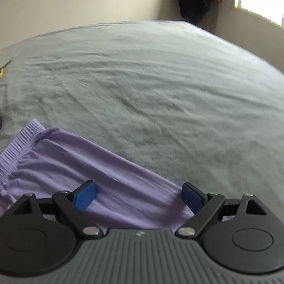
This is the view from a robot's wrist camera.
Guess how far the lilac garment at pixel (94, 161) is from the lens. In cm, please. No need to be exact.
15

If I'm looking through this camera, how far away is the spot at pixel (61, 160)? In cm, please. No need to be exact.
14

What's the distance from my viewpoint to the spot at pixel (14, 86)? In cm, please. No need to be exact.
27

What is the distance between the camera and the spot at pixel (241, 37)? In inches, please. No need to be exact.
59

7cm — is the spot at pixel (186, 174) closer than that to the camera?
no

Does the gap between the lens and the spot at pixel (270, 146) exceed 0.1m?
yes

